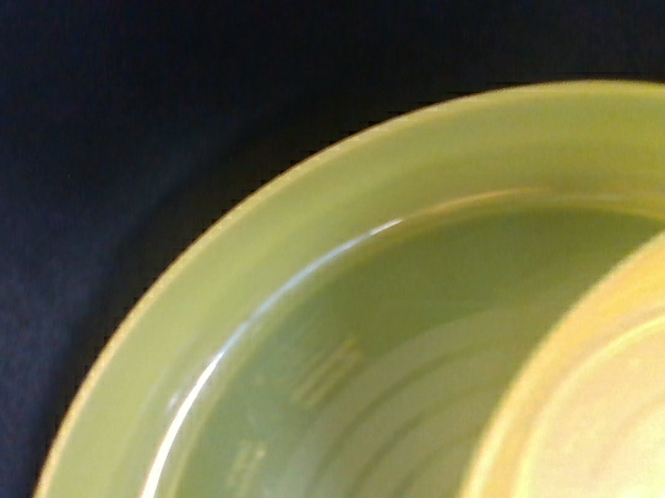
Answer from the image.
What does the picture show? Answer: A close, blurry view of part of a shiny green round dish on a dark surface, with a yellow round dish partly in view at the lower right.
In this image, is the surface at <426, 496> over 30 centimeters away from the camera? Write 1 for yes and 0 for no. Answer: 0
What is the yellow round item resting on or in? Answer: The green dish
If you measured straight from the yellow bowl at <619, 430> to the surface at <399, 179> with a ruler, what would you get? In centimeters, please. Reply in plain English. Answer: The 3D distance between the yellow bowl at <619, 430> and the surface at <399, 179> comes to 6.1 centimeters.
